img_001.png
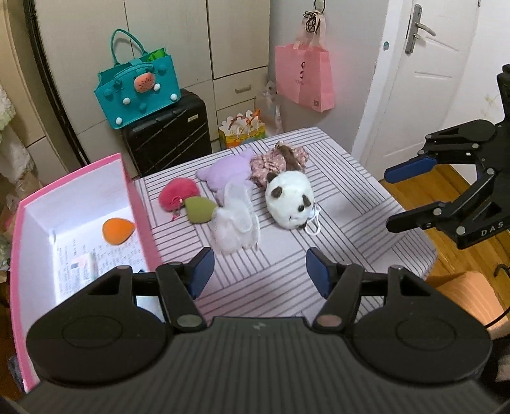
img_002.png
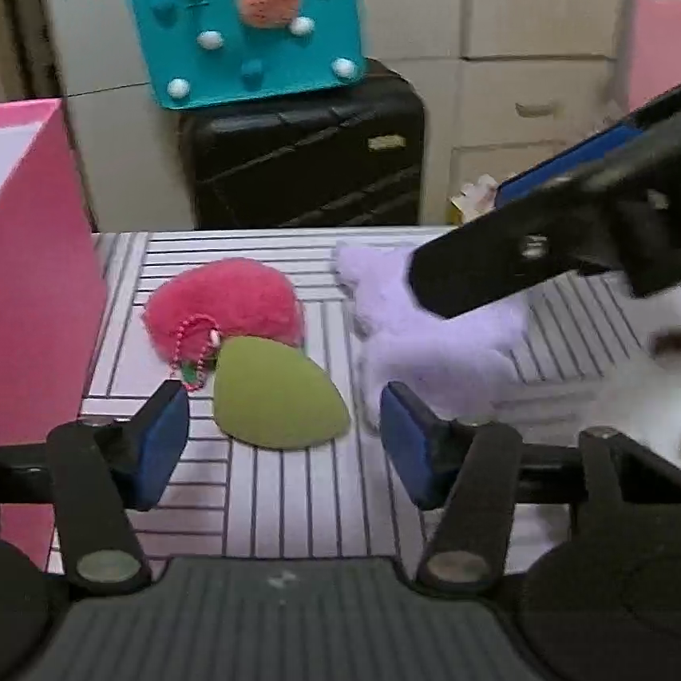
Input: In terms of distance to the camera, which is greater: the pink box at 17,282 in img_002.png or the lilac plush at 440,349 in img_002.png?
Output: lilac plush
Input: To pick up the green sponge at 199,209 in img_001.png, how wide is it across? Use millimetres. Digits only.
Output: 47
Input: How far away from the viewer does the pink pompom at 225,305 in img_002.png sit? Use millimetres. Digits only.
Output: 237
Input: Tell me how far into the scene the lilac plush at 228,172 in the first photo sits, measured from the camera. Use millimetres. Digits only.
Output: 378
